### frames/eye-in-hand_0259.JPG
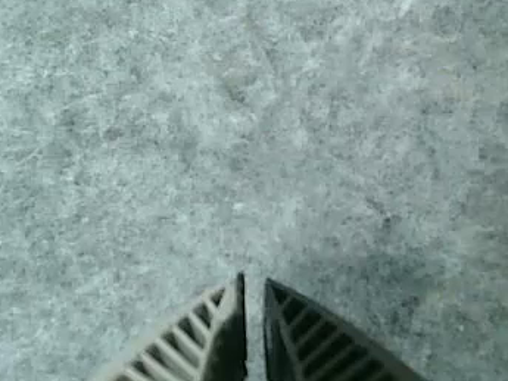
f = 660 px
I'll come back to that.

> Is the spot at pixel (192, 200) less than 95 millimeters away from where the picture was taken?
no
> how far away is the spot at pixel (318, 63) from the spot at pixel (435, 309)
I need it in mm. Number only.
62
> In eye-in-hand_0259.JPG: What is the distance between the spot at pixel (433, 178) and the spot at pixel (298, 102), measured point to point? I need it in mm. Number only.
36
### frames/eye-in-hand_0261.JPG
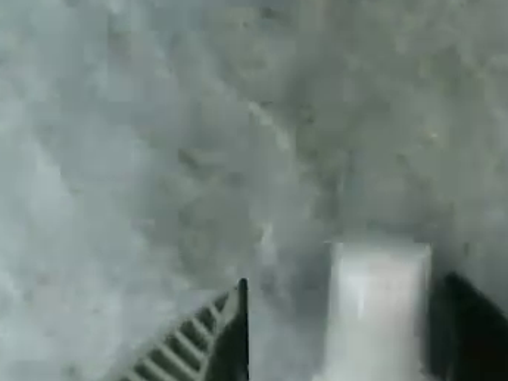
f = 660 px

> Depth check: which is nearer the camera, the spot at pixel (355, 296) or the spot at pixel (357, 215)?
spot at pixel (355, 296)
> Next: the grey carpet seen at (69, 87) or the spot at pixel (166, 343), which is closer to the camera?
spot at pixel (166, 343)
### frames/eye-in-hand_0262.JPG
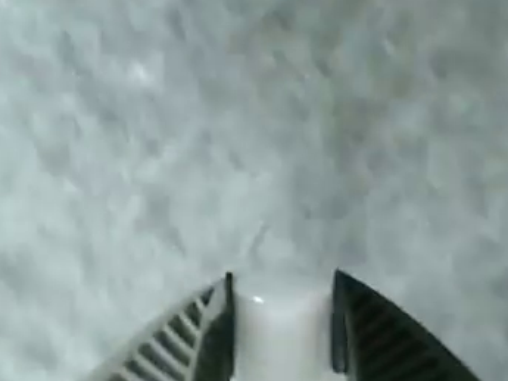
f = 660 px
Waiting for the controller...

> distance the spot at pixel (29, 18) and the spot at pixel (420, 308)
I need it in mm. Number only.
118
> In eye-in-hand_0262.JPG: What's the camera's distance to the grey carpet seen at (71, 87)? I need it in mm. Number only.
168
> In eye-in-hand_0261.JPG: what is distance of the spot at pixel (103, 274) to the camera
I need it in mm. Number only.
163
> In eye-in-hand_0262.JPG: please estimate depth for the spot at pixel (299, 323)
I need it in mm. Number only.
125
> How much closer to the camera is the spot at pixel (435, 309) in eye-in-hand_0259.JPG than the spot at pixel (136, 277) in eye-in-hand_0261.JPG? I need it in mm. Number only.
23
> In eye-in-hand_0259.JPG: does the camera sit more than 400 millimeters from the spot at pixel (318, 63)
no
